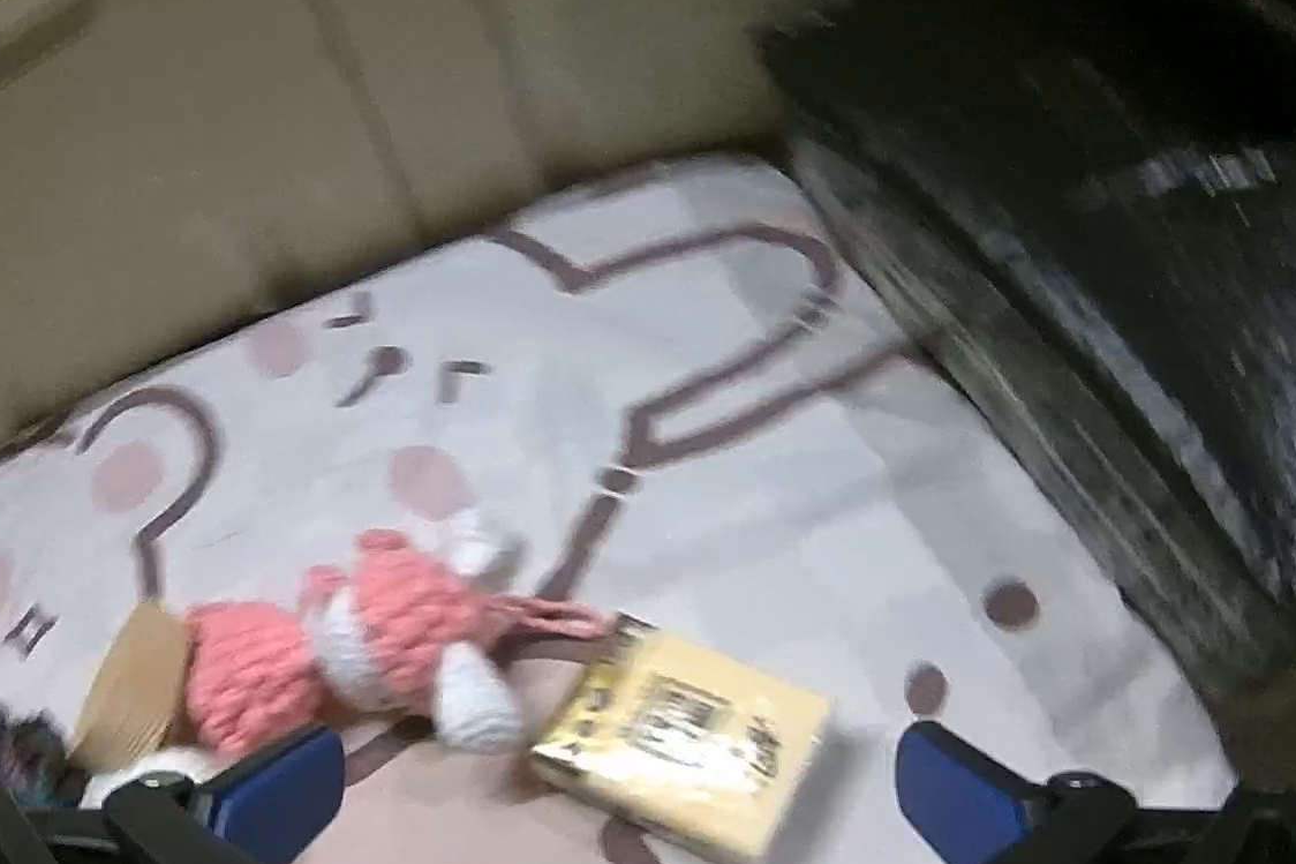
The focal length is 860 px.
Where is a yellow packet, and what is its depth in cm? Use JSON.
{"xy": [685, 757], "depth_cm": 23.2}
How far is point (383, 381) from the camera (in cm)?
38.3
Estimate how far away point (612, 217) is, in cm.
41.5
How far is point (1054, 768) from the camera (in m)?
0.23
